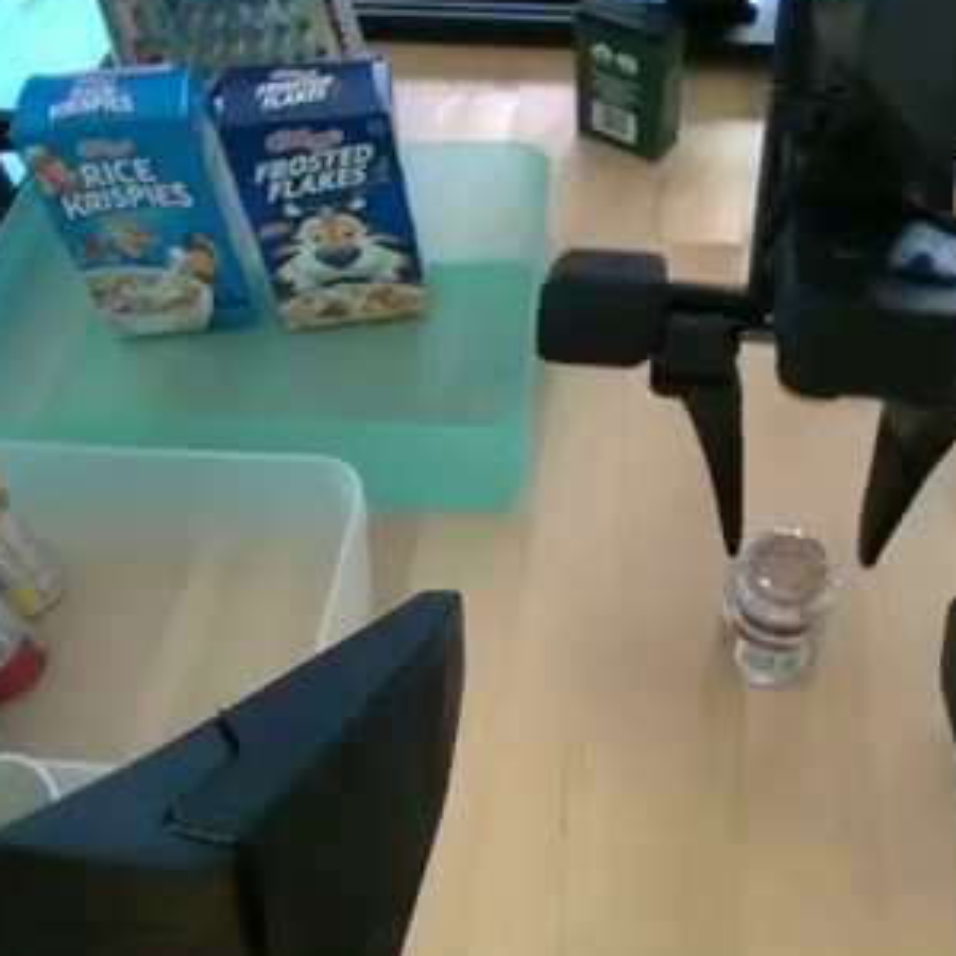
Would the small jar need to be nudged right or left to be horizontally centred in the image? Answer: left
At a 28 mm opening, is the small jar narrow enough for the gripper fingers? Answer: No
